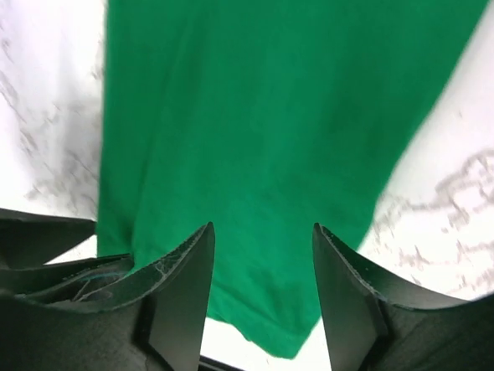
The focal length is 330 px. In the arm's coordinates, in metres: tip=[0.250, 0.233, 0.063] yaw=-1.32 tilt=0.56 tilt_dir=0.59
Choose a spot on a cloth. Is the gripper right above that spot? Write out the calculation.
Cloth: pixel (278, 115)
Where the gripper would land: (278, 197)
Error right in the picture ≈ 0.000 m
Error up in the picture ≈ 0.047 m
Picture right, in the arm's axes = (cos(yaw), sin(yaw)) = (cos(-1.32), sin(-1.32)) = (0.248, -0.969)
Picture up, in the arm's axes = (-sin(yaw), cos(yaw)) = (0.969, 0.248)
Move = error right × picture right + error up × picture up = 0.000 × (0.248, -0.969) + 0.047 × (0.969, 0.248) = (0.046, 0.012) m
Target = tip + move = (0.250, 0.233) + (0.046, 0.012) = (0.296, 0.245) m
Length of the move = √(0.046² + 0.012²) = 0.048 m
Lined up (within 0.02 m)? 0.048 ≥ 0.02, so no
